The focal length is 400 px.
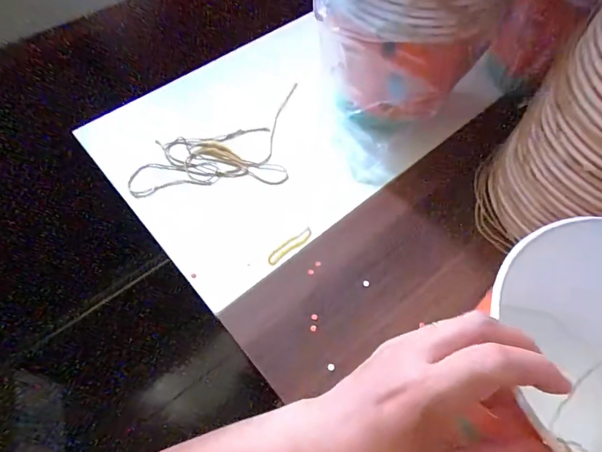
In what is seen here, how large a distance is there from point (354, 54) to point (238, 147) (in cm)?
16.3

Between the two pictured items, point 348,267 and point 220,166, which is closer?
point 348,267

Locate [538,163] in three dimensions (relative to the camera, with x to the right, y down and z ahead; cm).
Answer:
(21.1, -5.5, 35.8)

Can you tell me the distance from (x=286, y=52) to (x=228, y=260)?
339 mm

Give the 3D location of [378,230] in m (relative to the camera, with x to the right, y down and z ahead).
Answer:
(0.079, 0.005, 0.410)

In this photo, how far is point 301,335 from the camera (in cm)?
35.5

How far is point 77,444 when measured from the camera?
0.27 meters

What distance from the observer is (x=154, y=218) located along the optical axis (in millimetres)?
415

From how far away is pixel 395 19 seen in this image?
34.0 cm

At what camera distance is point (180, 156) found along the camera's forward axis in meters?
0.46

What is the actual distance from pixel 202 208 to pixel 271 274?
105 mm

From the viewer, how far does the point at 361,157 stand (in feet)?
1.49

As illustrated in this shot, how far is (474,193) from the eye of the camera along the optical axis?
437mm

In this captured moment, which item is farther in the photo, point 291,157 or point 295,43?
point 295,43

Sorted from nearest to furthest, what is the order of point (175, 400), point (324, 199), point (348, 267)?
1. point (175, 400)
2. point (348, 267)
3. point (324, 199)

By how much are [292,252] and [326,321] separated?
0.249ft

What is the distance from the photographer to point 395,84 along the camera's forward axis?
1.275ft

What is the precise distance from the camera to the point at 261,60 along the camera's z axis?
0.57m

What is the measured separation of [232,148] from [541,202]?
1.040ft

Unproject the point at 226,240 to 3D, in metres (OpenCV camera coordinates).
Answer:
(-0.075, 0.014, 0.402)

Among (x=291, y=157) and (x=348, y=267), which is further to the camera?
(x=291, y=157)

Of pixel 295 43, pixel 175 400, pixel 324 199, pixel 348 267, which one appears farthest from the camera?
pixel 295 43

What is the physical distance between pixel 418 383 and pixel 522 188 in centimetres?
26.9
